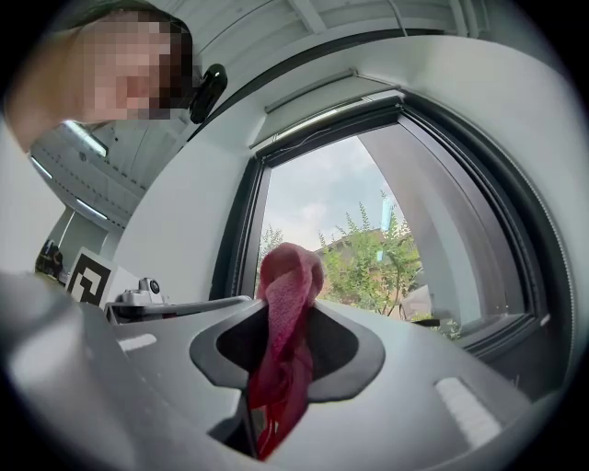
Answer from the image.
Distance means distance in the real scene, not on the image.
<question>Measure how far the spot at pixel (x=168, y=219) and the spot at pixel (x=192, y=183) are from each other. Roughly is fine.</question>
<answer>128 millimetres</answer>
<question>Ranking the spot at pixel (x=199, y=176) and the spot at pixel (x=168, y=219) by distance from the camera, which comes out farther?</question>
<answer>the spot at pixel (x=199, y=176)</answer>
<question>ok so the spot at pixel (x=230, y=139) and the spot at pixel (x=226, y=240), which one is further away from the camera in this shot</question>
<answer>the spot at pixel (x=230, y=139)</answer>
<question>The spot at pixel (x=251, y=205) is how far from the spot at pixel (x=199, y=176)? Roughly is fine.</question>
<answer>198 millimetres</answer>
